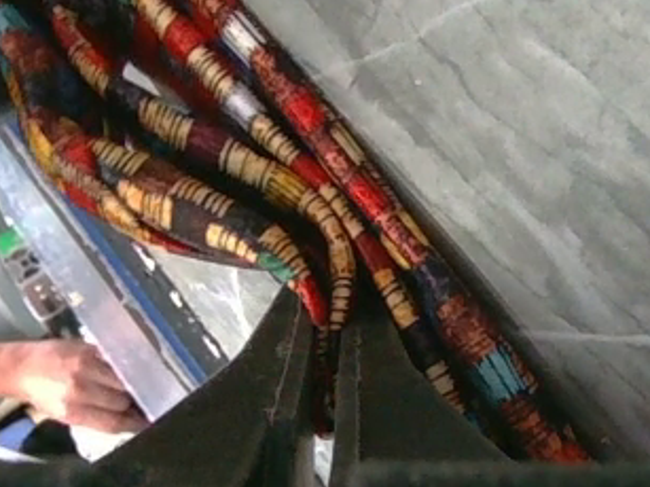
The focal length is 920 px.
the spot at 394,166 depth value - 12.1 centimetres
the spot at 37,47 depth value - 14.4 centimetres
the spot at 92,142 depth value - 14.4 centimetres
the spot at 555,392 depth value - 12.1 centimetres
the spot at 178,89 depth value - 14.2 centimetres
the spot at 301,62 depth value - 12.7 centimetres
